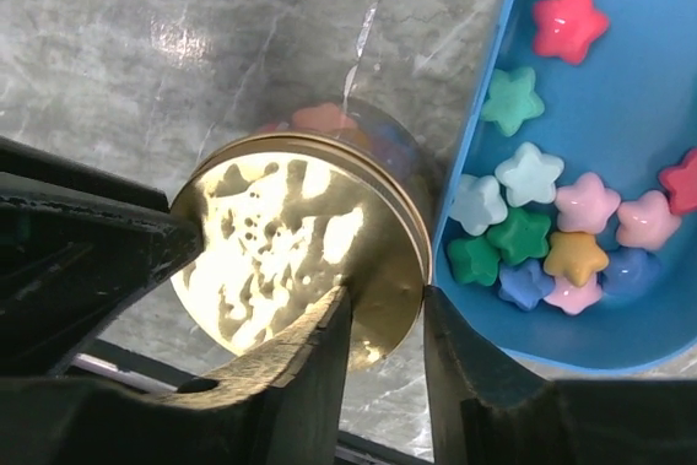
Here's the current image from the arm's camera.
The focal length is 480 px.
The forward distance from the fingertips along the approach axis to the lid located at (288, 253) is 7 millimetres.
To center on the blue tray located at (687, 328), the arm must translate right.
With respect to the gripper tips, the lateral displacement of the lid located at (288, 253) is 28 millimetres to the left.
